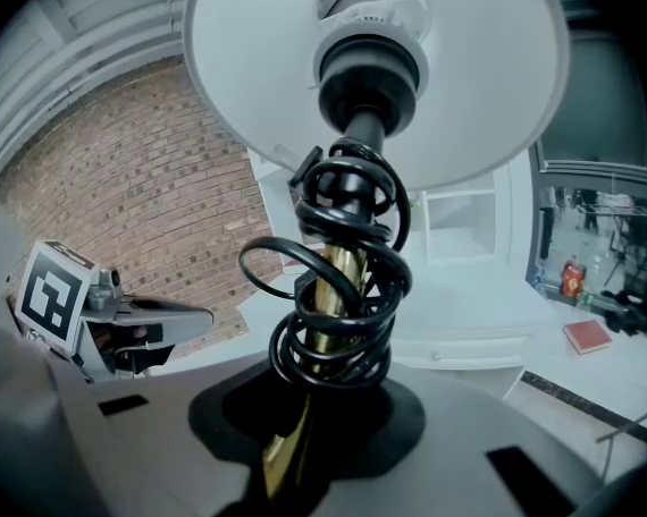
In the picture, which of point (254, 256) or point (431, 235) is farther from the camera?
point (254, 256)

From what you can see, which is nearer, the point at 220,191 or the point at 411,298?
the point at 411,298

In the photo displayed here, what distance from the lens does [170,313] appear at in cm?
12.4

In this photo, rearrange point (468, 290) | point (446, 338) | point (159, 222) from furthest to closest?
point (159, 222)
point (468, 290)
point (446, 338)

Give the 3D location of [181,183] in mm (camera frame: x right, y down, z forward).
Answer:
(-829, -460, 788)

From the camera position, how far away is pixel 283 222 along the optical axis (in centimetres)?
93.0

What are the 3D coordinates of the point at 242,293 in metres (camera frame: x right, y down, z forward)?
(-0.541, 0.228, 1.059)

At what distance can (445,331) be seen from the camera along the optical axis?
0.333 m

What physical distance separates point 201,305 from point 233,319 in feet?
0.766

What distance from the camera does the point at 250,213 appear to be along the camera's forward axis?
3.331 feet

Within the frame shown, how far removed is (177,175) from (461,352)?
4.815ft

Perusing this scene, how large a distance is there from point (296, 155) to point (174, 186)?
111.5 cm

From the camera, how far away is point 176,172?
0.763 m

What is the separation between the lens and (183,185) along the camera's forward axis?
0.797 m

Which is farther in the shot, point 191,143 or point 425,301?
point 191,143

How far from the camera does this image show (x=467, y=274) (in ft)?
1.571

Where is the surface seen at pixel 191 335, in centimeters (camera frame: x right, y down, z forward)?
(-13.9, 8.0, 14.2)

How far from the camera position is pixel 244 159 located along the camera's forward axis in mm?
942

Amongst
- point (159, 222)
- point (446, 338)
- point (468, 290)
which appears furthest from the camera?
point (159, 222)

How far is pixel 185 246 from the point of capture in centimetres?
85.5

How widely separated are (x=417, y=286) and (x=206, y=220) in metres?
1.116

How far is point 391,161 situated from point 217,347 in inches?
51.88

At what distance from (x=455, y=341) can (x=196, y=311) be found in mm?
503
